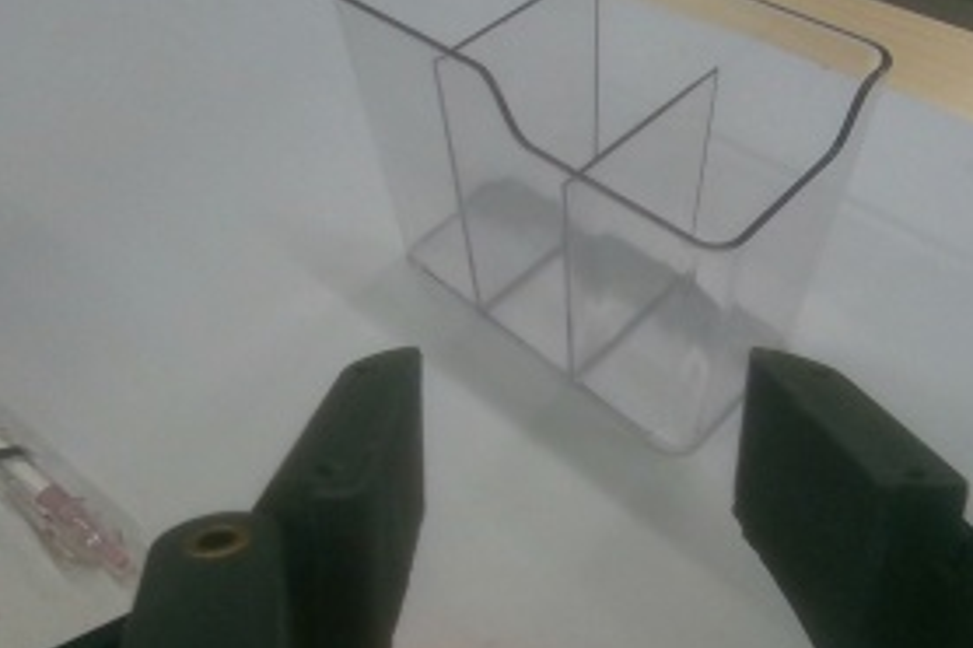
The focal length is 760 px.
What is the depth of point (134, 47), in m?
0.376
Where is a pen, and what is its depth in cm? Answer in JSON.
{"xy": [64, 506], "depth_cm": 22.6}
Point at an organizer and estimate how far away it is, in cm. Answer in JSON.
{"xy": [600, 257], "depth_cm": 18.2}
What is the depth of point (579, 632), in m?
0.195
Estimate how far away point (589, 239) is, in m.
0.181
